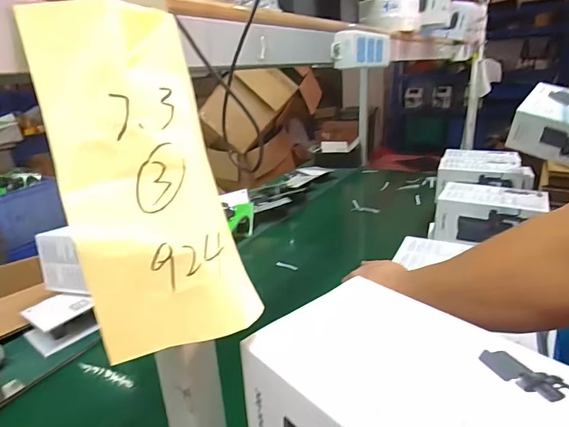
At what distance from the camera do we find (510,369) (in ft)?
0.890

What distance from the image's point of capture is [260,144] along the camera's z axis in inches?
101.75

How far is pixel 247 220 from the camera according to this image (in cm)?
143.6

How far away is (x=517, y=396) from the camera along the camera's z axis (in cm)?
25.0

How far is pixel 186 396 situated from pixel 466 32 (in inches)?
58.90

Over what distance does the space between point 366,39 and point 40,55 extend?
0.490 meters

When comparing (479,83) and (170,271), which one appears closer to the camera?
(170,271)

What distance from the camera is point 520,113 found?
102.2 cm

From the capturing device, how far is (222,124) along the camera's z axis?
7.854ft

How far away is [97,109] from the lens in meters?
0.232

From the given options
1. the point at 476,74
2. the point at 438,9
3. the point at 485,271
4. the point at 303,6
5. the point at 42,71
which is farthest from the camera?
the point at 476,74

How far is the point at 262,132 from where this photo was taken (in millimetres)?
2508

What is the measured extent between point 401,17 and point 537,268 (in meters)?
0.669

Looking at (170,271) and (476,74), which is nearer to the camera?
(170,271)

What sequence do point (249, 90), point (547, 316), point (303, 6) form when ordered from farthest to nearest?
point (249, 90) → point (303, 6) → point (547, 316)

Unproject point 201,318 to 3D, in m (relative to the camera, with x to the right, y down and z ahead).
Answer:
(-0.058, 0.074, 0.276)

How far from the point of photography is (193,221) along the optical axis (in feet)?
0.857

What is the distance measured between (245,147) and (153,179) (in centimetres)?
230.7

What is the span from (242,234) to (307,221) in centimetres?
35.8

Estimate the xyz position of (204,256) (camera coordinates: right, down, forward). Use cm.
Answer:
(-5.4, 2.9, 26.6)

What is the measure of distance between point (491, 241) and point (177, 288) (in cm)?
30.5

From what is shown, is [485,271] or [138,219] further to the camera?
[485,271]

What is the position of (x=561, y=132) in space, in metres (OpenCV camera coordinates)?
(0.689, -0.200, 0.977)
